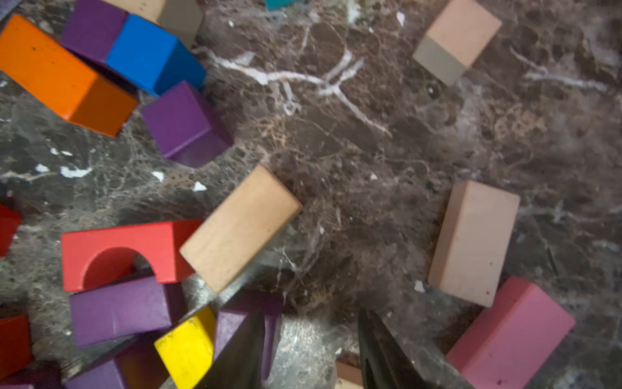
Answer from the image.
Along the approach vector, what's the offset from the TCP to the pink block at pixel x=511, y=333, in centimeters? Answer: About 1.2 cm.
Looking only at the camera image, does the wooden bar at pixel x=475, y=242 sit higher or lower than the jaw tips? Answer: Higher.
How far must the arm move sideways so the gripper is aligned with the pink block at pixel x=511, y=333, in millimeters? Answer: 107 mm to the right.
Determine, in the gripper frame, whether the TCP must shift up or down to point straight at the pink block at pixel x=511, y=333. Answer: Down.
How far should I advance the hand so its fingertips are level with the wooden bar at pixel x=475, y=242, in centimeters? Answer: About 3.5 cm.
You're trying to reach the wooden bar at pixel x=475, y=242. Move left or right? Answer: Right.
